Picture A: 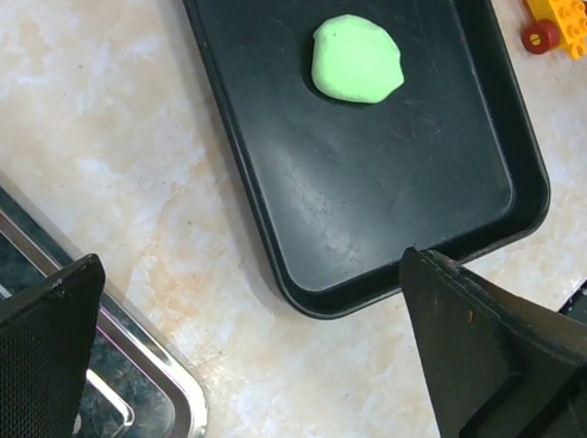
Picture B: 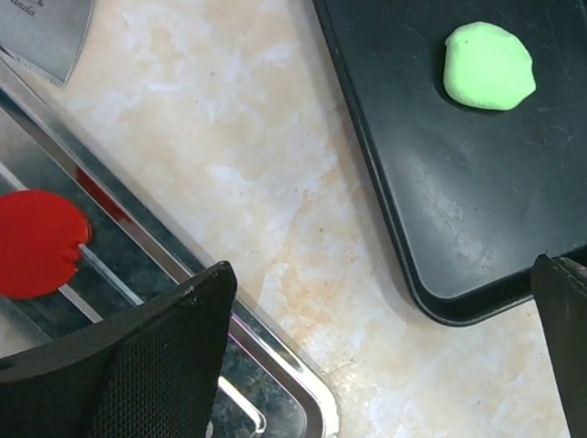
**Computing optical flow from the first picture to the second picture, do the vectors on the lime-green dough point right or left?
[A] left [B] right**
B

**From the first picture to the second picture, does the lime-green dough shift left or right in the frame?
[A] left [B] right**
B

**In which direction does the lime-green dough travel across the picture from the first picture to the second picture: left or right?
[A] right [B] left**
A

